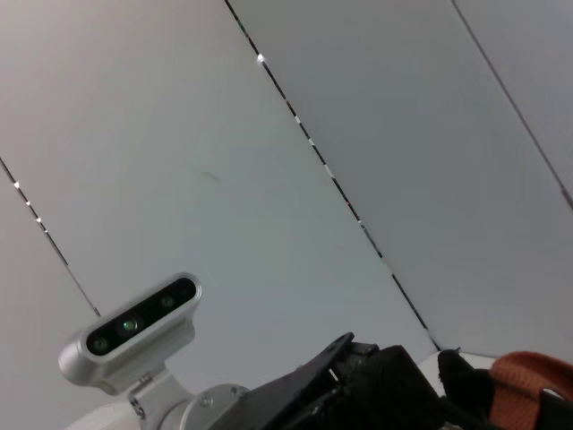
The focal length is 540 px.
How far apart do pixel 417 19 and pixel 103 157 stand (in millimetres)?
481

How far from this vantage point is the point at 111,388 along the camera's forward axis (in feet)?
1.122

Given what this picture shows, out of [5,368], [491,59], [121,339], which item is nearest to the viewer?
[121,339]

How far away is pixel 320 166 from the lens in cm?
86.7

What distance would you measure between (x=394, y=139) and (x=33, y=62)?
51.9 cm

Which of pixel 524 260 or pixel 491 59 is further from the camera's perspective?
pixel 524 260

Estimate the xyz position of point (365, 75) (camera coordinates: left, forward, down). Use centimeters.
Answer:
(-8.9, 65.8, -17.0)

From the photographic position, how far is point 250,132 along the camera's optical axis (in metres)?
0.846

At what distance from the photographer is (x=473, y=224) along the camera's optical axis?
0.628 m

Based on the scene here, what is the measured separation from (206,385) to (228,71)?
47.5cm

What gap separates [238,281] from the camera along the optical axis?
0.815 meters

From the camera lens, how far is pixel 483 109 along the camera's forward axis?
0.526 metres

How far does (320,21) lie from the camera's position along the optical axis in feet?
2.227

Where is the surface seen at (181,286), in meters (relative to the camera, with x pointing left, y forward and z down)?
(0.074, 0.364, 0.047)

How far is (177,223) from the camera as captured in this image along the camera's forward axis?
2.635 feet

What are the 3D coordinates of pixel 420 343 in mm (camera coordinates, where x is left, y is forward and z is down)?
(-205, 870, 203)

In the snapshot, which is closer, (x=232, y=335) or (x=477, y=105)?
(x=477, y=105)

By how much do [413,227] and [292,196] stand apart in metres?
0.203

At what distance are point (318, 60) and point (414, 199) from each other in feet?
0.742

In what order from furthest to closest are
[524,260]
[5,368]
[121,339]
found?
[5,368] > [524,260] > [121,339]

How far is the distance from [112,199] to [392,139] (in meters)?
0.405

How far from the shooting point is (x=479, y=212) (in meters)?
0.608

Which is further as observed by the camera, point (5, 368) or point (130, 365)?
point (5, 368)
